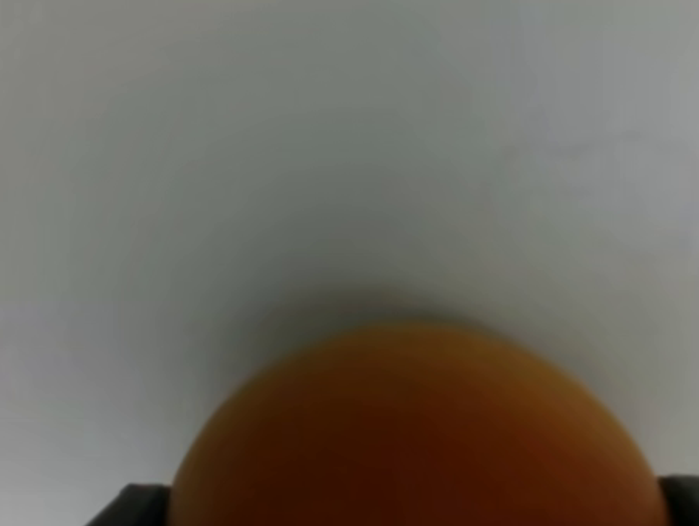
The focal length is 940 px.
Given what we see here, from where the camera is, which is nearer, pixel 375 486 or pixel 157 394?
pixel 375 486

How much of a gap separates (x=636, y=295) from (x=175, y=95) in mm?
63

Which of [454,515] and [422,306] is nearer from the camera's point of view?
[454,515]

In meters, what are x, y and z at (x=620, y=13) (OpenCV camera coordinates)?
(0.032, -0.030, 0.112)

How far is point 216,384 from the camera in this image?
0.124 m

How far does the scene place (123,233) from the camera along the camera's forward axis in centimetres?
12.1

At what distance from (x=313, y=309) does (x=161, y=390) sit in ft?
0.076

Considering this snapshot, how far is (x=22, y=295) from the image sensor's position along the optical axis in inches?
4.88

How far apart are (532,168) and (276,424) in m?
0.045

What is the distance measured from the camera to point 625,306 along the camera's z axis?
0.394ft

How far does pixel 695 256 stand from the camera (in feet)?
0.389

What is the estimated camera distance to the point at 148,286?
0.401ft

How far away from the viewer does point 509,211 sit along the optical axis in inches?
4.63

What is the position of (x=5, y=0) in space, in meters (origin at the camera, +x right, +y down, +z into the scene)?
(-0.041, -0.031, 0.115)

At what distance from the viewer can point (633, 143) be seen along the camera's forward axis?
11.5cm

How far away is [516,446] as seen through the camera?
97mm

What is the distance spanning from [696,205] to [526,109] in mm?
25

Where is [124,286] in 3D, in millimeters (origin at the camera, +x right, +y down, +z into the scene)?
(-29, 3, 123)

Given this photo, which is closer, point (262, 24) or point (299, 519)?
point (299, 519)
